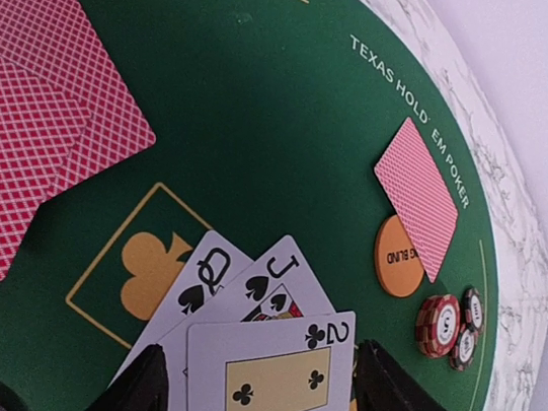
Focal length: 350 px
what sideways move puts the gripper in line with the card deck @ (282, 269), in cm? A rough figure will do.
right by 1 centimetre
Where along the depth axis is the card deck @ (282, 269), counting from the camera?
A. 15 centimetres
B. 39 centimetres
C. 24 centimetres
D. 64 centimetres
A.
